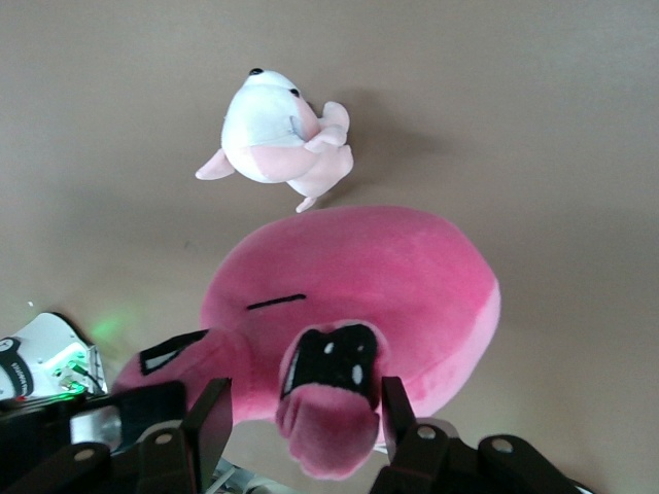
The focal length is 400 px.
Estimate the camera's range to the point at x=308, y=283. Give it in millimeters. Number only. 201
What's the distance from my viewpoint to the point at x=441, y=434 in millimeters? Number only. 111
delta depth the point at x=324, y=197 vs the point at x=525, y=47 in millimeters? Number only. 149
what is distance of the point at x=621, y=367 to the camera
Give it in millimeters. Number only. 511
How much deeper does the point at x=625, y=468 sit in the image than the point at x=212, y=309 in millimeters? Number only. 343
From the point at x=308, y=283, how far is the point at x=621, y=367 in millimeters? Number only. 514
